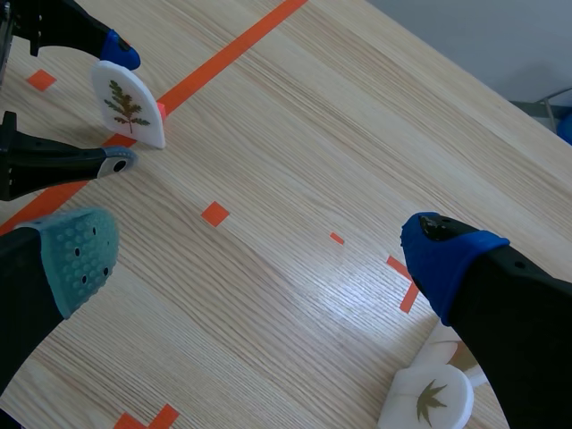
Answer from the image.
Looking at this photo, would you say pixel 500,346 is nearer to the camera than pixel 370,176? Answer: yep
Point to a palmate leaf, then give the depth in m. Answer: 429,400, 0.257 m
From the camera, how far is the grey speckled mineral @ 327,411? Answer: This image doesn't seem to have a grey speckled mineral in it.
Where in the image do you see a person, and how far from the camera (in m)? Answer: I don't see the person anywhere in the frame.
